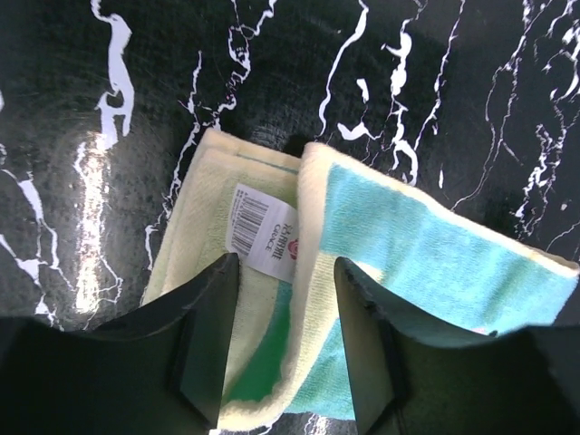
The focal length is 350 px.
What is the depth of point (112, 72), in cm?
14.1
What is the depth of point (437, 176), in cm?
19.7
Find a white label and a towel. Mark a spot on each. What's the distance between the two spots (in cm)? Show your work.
White label: at (263, 222), depth ≈ 15.3 cm
Towel: at (469, 275), depth ≈ 20.0 cm
Gap across the image ≈ 11.8 cm
Depth gap = 20.0 − 15.3 = 4.7 cm
Straight-line distance = √(gap across the image² + depth gap²) = √(11.8² + 4.7²) = 12.7 cm
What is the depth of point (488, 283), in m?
0.204
